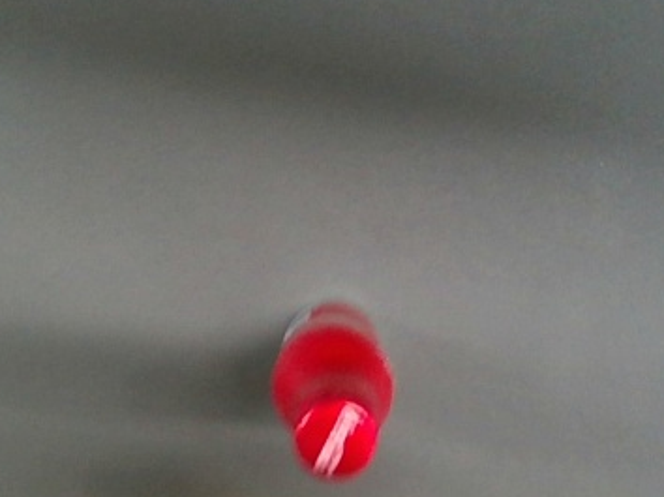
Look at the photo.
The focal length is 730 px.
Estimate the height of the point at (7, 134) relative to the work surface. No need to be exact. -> 0 cm
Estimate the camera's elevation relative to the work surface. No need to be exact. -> 40 cm
